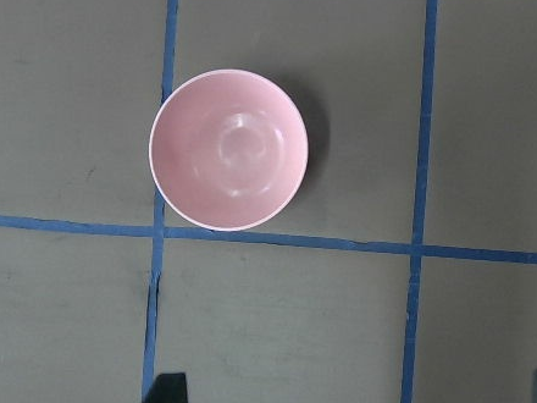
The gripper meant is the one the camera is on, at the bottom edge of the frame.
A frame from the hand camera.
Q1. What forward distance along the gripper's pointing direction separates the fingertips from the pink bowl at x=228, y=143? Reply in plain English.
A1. Along where the gripper points, the separation between its tips and the pink bowl at x=228, y=143 is 14.5 in.

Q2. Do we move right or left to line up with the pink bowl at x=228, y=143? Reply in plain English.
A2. From the hand's current position, the pink bowl at x=228, y=143 is to the left.

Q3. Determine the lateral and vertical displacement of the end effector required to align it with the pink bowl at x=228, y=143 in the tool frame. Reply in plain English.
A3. The sideways and vertical offset from the gripper's axis to the pink bowl at x=228, y=143 is 3.5 in left and 2.1 in up.

